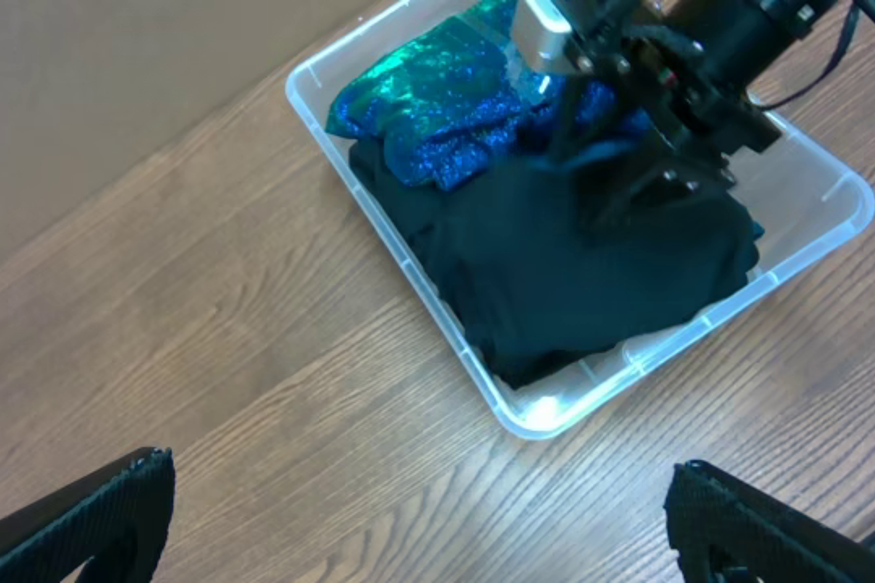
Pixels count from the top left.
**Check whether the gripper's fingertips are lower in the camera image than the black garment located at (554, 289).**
Yes.

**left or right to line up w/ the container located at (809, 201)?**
Right.

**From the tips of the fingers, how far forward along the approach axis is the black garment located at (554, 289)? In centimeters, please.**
24.3 cm.

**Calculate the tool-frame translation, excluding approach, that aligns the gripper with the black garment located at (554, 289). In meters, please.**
0.086 m right and 0.079 m down.

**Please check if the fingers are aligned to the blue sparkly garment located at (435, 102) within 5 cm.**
Yes.

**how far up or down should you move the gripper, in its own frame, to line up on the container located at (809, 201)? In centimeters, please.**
3.0 cm down.

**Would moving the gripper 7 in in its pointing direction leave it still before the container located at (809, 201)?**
Yes.

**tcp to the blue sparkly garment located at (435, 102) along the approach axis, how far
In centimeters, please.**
35.1 cm.

